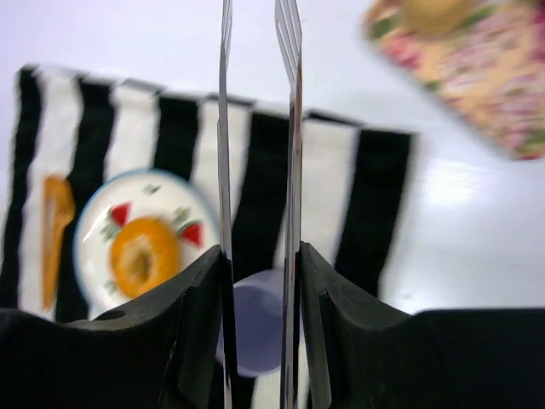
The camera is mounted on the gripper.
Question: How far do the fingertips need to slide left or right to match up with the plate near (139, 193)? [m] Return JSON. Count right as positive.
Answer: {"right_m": -0.158}

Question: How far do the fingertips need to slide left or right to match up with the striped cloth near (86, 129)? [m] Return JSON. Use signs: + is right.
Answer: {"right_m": -0.231}

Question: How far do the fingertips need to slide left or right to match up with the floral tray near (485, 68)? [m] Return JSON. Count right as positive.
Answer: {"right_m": 0.202}

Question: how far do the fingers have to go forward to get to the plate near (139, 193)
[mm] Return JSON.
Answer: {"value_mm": 194}

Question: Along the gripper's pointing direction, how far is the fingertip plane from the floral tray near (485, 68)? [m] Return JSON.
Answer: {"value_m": 0.214}

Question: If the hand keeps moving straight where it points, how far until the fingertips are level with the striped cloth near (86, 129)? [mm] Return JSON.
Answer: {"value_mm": 266}

